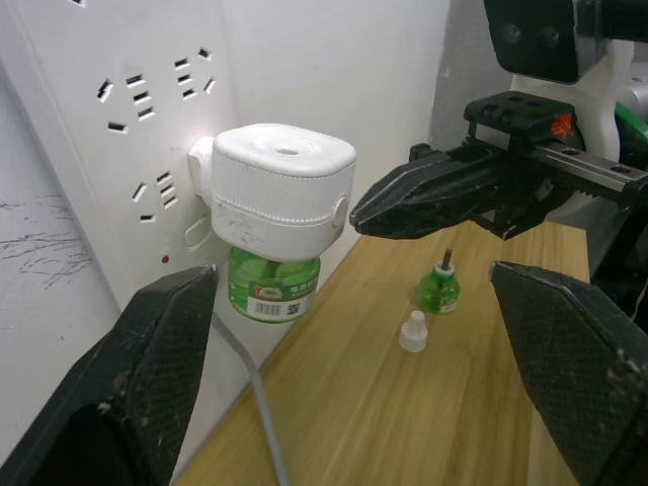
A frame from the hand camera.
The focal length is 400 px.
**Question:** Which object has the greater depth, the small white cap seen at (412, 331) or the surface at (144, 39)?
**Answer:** The small white cap seen at (412, 331).

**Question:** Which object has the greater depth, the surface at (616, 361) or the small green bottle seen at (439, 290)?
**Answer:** The small green bottle seen at (439, 290).

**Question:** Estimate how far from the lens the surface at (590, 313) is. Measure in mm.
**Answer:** 69 mm.

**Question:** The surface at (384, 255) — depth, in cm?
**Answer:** 50 cm.

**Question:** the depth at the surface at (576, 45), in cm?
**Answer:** 14 cm.

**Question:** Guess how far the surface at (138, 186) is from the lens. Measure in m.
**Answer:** 0.17 m.

